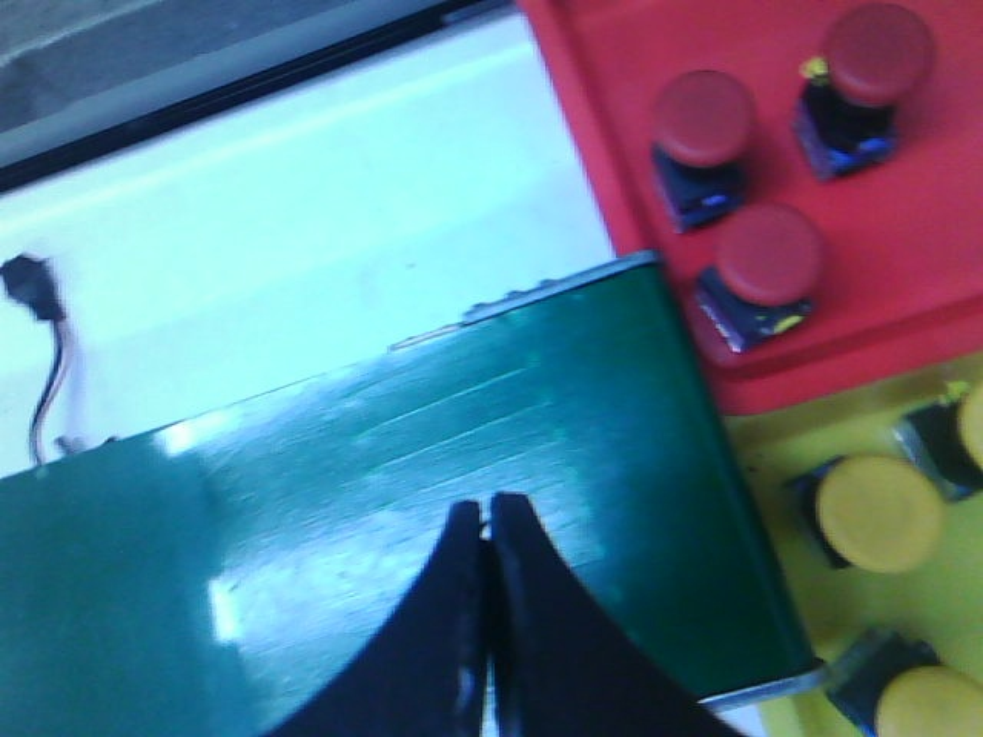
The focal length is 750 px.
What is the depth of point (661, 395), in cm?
27.3
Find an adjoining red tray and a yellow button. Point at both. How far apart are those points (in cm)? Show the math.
Adjoining red tray: pixel (899, 295), depth ≈ 33.0 cm
Yellow button: pixel (879, 507), depth ≈ 24.8 cm
Difference across the image ≈ 9.0 cm
Depth difference = 33.0 − 24.8 = 8.2 cm
Distance = √(difference across the image² + depth difference²) = √(9.0² + 8.2²) = 12.2 cm
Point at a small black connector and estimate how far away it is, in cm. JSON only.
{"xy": [28, 280], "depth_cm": 39.7}
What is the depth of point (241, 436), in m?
0.297
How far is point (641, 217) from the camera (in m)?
0.343
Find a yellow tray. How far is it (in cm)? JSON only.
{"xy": [933, 602], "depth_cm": 30.6}
